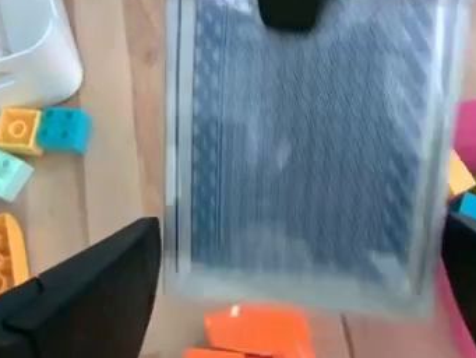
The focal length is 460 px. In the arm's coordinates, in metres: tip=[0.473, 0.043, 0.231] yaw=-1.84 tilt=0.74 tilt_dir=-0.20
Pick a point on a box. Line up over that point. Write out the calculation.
Box: at (305, 125)
Going straight down, the gripper lands at: (313, 243)
Gap right in the picture ≈ -0.002 m
Gap up in the picture ≈ 0.022 m
Picture right, in the arm's axes = (cos(yaw), sin(yaw)) = (cos(-1.84), sin(-1.84)) = (-0.266, -0.964)
Picture up, in the arm's axes = (-sin(yaw), cos(yaw)) = (0.964, -0.266)
Move = gap right × picture right + gap up × picture up = -0.002 × (-0.266, -0.964) + 0.022 × (0.964, -0.266) = (0.022, -0.004) m
Goal = tip + move = (0.473, 0.043) + (0.022, -0.004) = (0.495, 0.039) m
Length of the move = √(0.022² + (-0.004)²) = 0.022 m
Lined up to begin with (within 0.02 m)? 0.022 ≥ 0.02, so no
